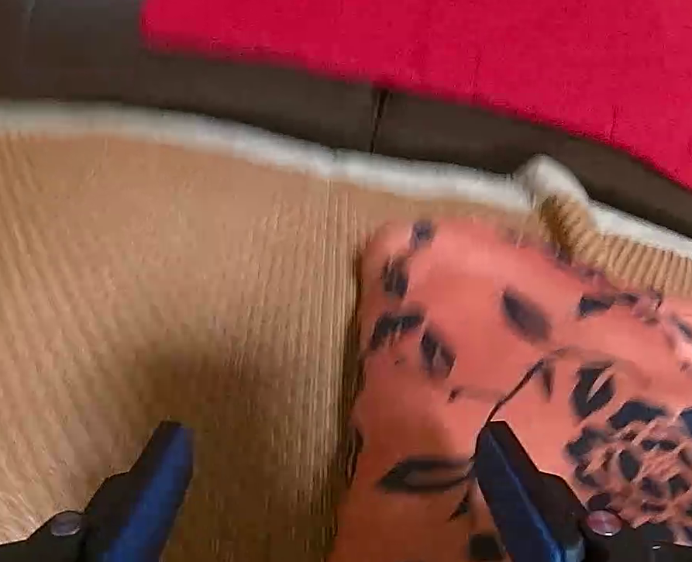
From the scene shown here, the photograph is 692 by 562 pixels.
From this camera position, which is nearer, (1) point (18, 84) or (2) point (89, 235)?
(2) point (89, 235)

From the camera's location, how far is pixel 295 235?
11.89 inches

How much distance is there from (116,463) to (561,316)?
0.22 meters

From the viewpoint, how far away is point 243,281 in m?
0.26

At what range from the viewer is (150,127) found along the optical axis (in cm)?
38.5

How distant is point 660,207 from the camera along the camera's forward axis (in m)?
0.44

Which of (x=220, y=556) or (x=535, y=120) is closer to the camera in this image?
(x=220, y=556)

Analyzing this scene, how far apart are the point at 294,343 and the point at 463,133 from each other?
27.7 cm

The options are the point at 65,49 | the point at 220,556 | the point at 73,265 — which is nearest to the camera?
the point at 220,556

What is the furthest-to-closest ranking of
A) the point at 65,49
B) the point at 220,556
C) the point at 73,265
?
the point at 65,49, the point at 73,265, the point at 220,556

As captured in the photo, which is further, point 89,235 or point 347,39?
point 347,39

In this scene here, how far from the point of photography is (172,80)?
0.38m

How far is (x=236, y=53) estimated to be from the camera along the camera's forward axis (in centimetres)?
37.7

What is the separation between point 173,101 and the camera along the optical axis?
0.39 m

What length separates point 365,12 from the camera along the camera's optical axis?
14.51 inches

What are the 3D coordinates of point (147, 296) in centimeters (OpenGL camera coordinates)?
(-10.7, -0.8, -24.2)

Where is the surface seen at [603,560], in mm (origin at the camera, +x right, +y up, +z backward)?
(45, -48, -63)

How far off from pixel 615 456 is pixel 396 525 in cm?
9.5

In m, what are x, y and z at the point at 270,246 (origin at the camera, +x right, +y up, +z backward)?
(-0.046, 0.022, -0.290)

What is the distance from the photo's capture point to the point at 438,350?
207 millimetres

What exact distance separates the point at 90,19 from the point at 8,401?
1.157 feet

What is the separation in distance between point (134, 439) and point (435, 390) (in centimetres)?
13.4

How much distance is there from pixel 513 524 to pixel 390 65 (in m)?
0.39
